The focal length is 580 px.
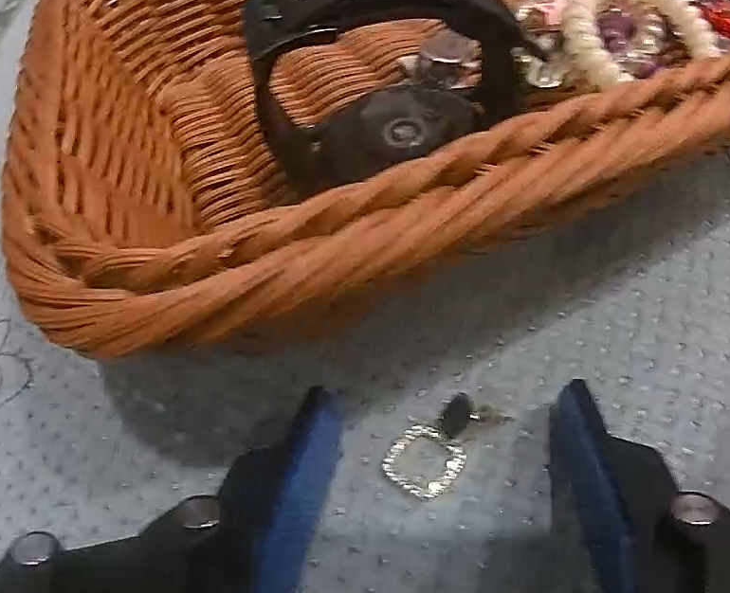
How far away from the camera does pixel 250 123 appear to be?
0.587 feet

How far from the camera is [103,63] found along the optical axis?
16.5 centimetres

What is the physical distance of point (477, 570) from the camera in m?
0.103

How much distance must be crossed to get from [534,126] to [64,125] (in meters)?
0.102

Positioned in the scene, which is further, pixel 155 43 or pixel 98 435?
pixel 155 43

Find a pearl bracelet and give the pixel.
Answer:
(632,20)

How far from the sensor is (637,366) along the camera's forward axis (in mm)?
124

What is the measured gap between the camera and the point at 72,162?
4.29 inches

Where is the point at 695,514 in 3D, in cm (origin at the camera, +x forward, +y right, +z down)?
(7.0, 4.6, 3.2)

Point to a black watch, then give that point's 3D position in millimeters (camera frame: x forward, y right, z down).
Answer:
(357,77), at (183, -4, -72)

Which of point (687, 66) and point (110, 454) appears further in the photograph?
point (110, 454)

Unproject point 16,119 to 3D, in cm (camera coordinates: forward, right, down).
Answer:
(11.2, -8.2, -3.8)

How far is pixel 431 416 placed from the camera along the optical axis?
12.5cm

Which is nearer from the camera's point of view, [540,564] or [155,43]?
[540,564]

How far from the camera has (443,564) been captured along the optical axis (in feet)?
0.345

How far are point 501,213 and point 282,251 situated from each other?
32 millimetres

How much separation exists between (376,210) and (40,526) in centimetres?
11.3

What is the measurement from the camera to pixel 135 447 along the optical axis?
0.129 meters

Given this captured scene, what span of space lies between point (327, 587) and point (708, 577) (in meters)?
0.072
